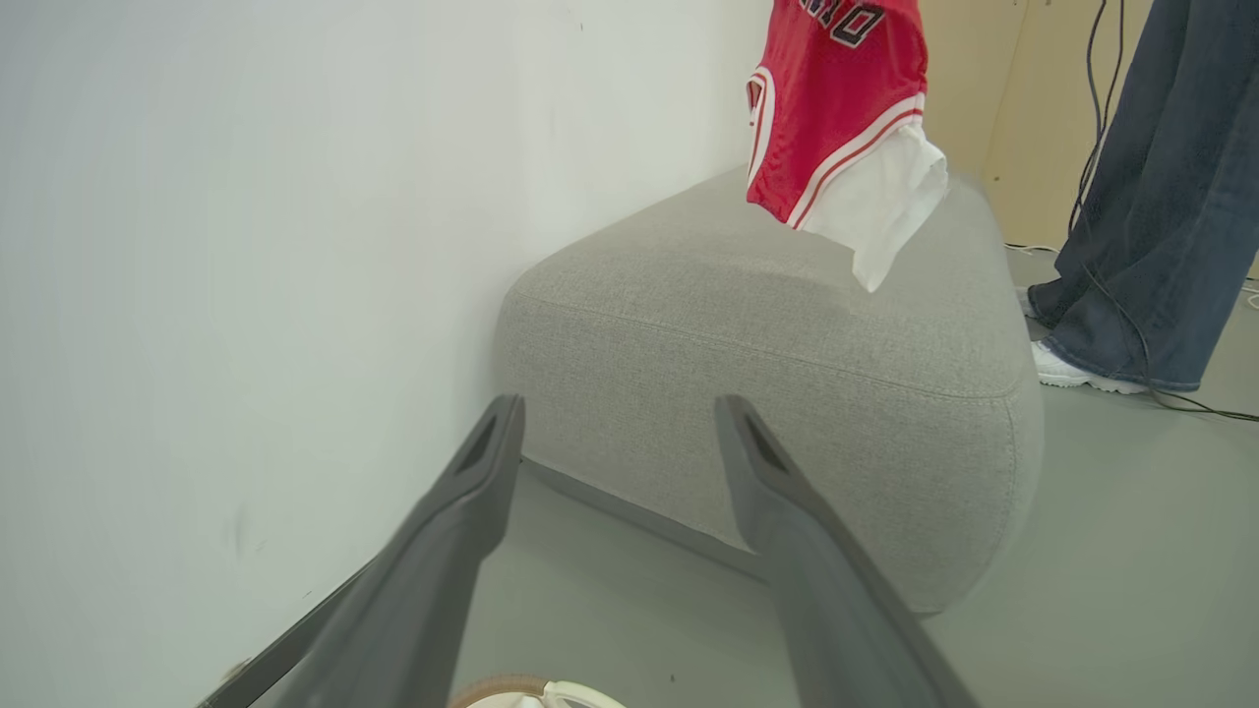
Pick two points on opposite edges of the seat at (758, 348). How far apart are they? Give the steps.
Real size ≈ 51.5 cm
Edge pixels: (515, 283), (1042, 425)
Apparent size = √((1042 - 515)² + (425 - 283)²) = 546 px
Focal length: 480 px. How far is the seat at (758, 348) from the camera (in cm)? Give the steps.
Depth = focal length · real size / apparent size = 480 · 51.5 / 546 = 45.3 cm
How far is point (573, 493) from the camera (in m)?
0.662
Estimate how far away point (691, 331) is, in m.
0.451
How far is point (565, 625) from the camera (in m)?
0.531
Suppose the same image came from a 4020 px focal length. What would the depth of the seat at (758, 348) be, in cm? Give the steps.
Depth = focal length · real size / apparent size = 4020 · 51.5 / 546 = 379.2 cm
